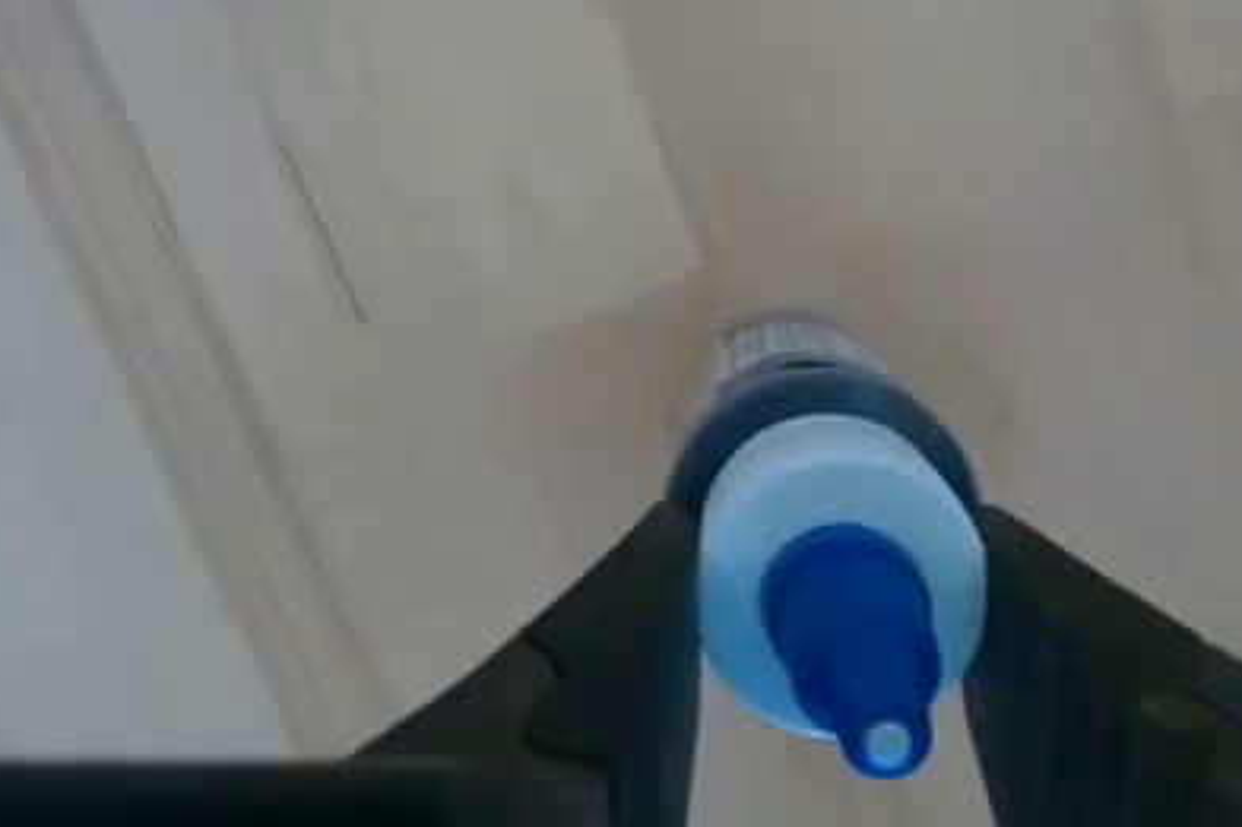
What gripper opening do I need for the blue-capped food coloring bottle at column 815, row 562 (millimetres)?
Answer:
33 mm.
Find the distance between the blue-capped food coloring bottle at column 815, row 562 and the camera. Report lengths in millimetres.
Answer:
88 mm.
